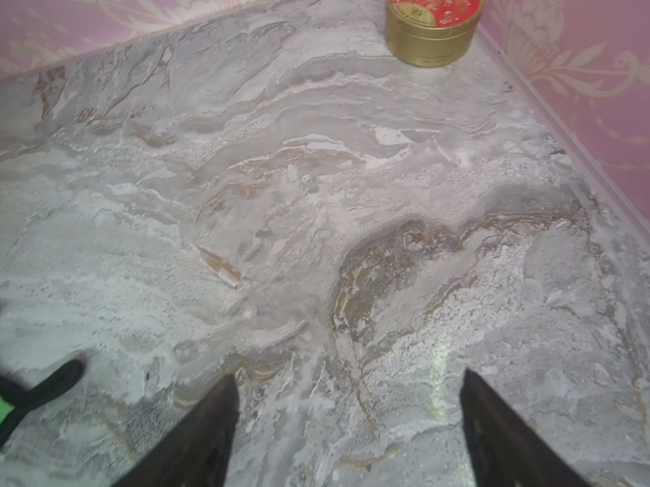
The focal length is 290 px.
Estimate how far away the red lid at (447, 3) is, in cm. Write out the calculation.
Physical size ≈ 9.5 cm
Edge pixels: (391, 3), (481, 3)
Size in pixels = 481 − 391 = 90 px
Distance = focal length × physical size ÷ size in pixels = 290 × 9.5 ÷ 90 = 30.6 cm
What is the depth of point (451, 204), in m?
0.252
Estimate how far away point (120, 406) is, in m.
0.204
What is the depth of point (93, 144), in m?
0.302
